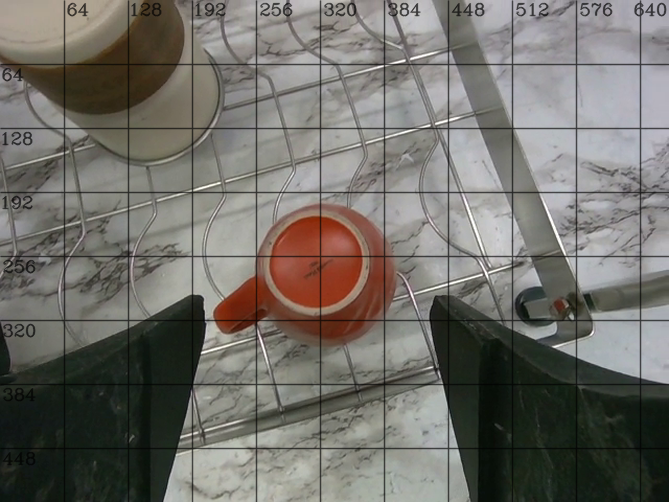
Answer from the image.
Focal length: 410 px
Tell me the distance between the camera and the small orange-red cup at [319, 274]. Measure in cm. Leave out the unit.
14.6
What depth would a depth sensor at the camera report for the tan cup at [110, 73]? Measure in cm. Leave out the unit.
15.0
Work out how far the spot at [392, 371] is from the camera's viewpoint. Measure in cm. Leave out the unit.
23.9
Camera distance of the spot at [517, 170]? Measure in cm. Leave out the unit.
19.0
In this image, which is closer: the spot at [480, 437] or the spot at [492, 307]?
spot at [480, 437]
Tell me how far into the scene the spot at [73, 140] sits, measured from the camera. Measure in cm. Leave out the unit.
27.2
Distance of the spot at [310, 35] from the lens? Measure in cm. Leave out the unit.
28.0
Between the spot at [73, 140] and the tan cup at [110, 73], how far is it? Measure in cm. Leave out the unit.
15.2
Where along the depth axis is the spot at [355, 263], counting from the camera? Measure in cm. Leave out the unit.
14.6
